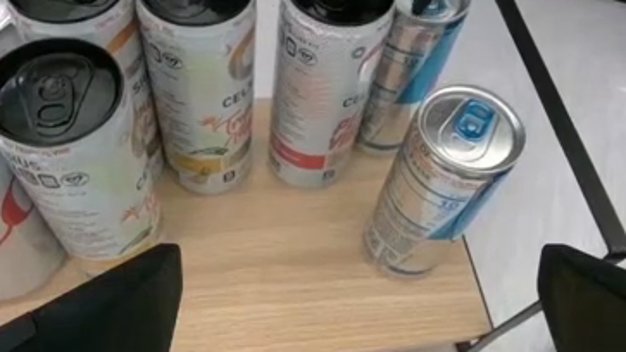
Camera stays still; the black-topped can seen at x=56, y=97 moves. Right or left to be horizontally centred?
Right
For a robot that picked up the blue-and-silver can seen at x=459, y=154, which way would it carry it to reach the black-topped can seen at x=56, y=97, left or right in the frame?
Left
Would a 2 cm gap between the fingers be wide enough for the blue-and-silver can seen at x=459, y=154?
Nope
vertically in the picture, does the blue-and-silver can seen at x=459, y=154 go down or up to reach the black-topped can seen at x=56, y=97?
Up
